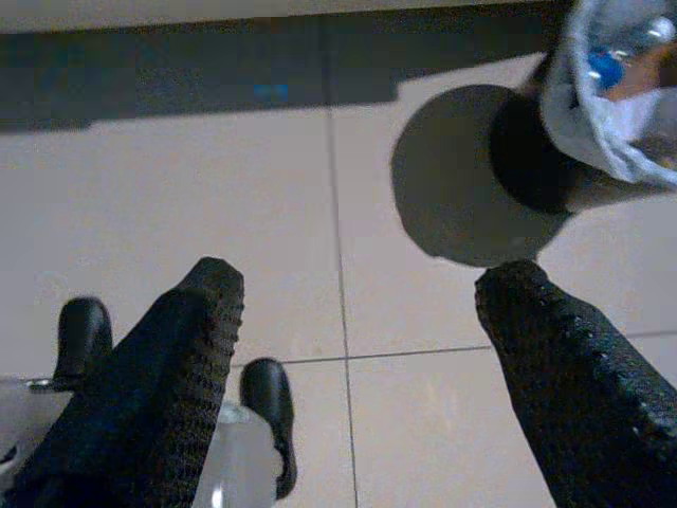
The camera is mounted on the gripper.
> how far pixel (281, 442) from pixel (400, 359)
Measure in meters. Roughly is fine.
0.20 m
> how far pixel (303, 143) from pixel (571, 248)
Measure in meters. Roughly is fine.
0.44 m
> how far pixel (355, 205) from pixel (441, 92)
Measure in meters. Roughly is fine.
0.22 m
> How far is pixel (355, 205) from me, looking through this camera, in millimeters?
653 mm
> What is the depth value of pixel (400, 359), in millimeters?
619 mm
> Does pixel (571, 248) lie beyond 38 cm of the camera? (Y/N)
Y
